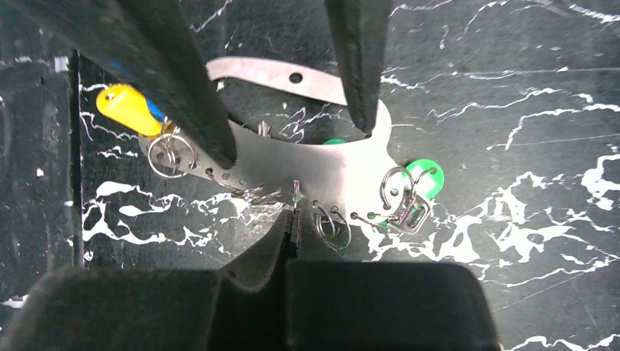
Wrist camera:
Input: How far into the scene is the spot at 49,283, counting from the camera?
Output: 3.3 cm
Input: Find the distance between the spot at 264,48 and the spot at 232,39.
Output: 2.1 cm
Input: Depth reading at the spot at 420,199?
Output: 17.3 cm
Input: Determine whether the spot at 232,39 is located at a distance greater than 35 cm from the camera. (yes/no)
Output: No
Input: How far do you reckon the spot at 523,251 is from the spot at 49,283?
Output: 21.3 cm
